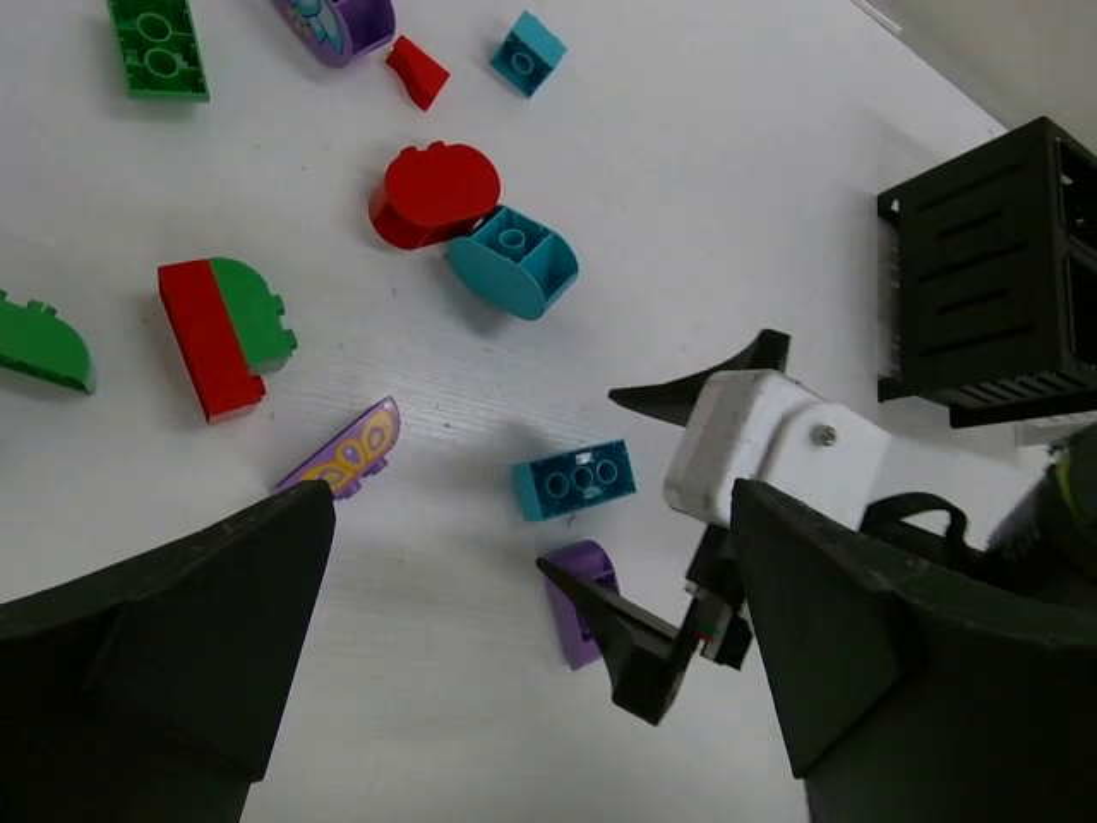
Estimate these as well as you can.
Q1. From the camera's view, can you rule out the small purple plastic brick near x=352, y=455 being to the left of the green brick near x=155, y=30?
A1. Yes

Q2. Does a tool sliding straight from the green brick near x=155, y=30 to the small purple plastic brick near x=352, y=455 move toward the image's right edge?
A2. Yes

